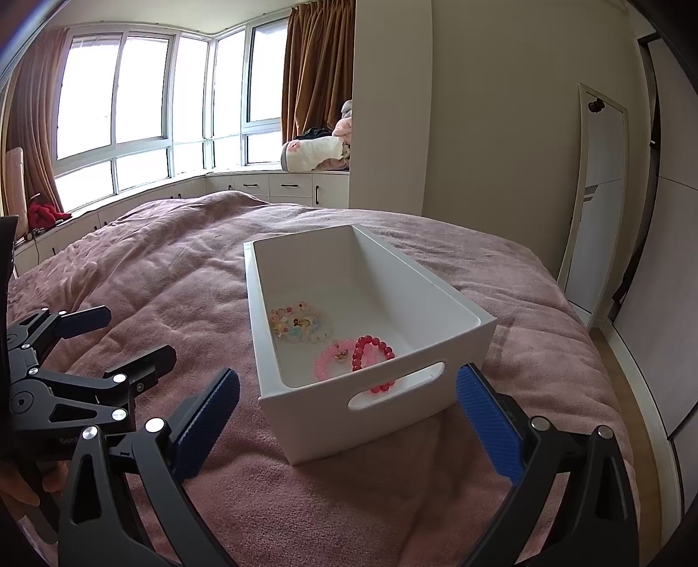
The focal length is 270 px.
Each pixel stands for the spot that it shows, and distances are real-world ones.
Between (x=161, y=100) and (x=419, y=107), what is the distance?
98.06 inches

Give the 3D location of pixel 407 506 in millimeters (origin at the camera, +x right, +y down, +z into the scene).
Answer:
(44, 164, 151)

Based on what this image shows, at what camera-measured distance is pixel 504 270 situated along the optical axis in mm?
466

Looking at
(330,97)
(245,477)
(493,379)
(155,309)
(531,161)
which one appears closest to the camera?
(245,477)

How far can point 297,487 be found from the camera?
163 millimetres

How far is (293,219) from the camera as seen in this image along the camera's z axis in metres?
0.741

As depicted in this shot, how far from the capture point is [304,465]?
0.183 m

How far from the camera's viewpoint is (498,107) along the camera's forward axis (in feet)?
2.949

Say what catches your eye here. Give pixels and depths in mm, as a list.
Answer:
- smooth matt white plastic bin (306,419): 158 mm

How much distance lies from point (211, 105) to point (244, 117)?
22.71 inches

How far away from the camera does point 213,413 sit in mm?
83

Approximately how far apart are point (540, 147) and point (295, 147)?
1.463 metres

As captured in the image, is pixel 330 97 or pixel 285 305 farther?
pixel 330 97

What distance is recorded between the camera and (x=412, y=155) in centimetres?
110.2

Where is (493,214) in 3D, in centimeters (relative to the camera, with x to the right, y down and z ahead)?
(71.6, -37.8, 115.9)

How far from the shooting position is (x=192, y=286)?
40.9 cm

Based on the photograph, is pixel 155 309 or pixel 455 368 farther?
pixel 155 309

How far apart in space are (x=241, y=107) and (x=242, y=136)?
1.062 ft
